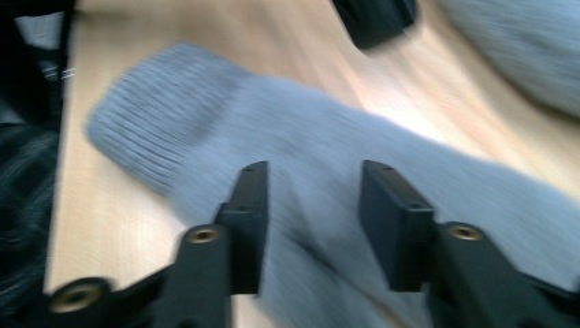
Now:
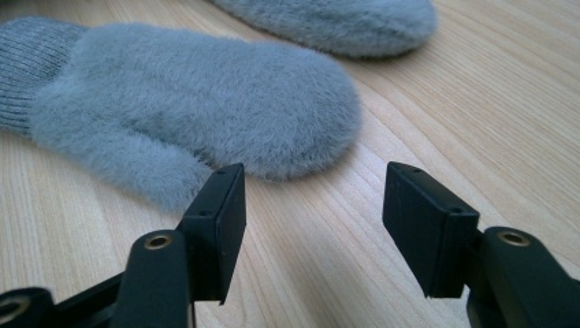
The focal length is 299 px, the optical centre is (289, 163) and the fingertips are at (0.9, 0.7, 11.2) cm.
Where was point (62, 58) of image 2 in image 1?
[219, 113]
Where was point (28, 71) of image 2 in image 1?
[180, 123]
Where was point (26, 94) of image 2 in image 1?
[174, 155]
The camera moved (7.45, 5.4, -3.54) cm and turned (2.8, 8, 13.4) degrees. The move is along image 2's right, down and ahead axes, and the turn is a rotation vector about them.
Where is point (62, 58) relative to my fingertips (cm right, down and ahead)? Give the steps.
Match in image 1: (219, 113)
Lens distortion: small
Corrected for the turn = (219, 113) rotated by (-2.8, -8, -13.4) degrees = (166, 149)
Shift in x = 166 - 62 = 104 px
Pixels from centre = 166 - 289 = -123 px
Depth = (focal length * move right - pixels from centre * move ahead) / shift = (299 * 7.45 - (-123) * (-3.54)) / 104 = (2227.55 - 435.42) / 104 = 1792.13 / 104 = 17.2 cm
Right of the camera ~ -13.2 cm
Down from the camera ~ -6.2 cm
From the fingertips = (right, down, depth) - fingertips = (-13.2, -6.2, 17.2) - (0.9, 0.7, 11.2) = (-14.1, -6.9, 6.0) cm
Would the fingertips close on that exact spot? no
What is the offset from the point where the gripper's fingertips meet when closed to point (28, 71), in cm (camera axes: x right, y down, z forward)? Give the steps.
Match in image 1: (180, 123)
Lens distortion: small
Corrected for the turn = (180, 123) rotated by (-2.8, -8, -13.4) degrees = (125, 169)
Shift in y = 169 - 71 = 98 px
Pixels from centre = 169 - 163 = 6 px
Depth = (focal length * move down - pixels from centre * move ahead) / shift = (299 * 5.4 - 6 * (-3.54)) / 98 = (1614.6 - (-21.24)) / 98 = 1635.84 / 98 = 16.7 cm
Right of the camera ~ -14.8 cm
Down from the camera ~ -5.2 cm
From the fingertips = (right, down, depth) - fingertips = (-14.8, -5.2, 16.7) - (0.9, 0.7, 11.2) = (-15.7, -5.9, 5.5) cm
Would the fingertips close on that exact spot? no
